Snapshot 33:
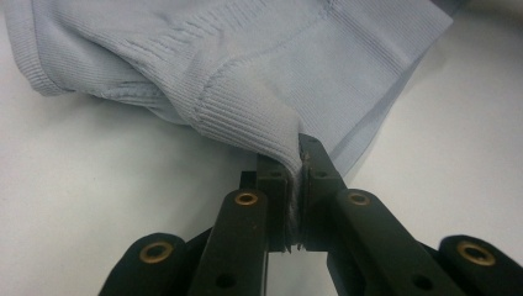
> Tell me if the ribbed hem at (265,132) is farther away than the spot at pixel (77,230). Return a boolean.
false
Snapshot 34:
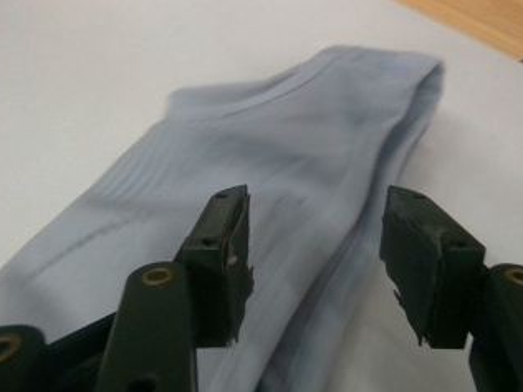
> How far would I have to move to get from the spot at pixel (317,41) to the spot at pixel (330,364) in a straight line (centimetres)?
17.1
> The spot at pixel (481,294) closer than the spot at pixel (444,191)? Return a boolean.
true
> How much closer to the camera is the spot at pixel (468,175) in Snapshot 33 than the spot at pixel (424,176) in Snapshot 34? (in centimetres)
3.0
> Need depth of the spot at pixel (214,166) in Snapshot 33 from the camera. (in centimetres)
13.5
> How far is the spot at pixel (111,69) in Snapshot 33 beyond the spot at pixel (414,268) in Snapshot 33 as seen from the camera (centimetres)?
5.5
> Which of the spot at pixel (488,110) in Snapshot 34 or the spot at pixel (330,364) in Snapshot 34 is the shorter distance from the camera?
spot at pixel (330,364) in Snapshot 34
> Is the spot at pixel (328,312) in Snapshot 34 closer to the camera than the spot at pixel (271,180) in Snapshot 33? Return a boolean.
false
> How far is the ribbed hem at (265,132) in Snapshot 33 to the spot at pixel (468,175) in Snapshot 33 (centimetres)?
11.8
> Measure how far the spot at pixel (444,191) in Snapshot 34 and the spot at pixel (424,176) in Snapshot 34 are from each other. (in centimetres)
1.1
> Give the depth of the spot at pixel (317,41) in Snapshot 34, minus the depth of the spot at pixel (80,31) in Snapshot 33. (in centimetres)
10.8
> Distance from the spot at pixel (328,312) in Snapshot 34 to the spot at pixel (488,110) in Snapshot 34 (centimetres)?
13.5
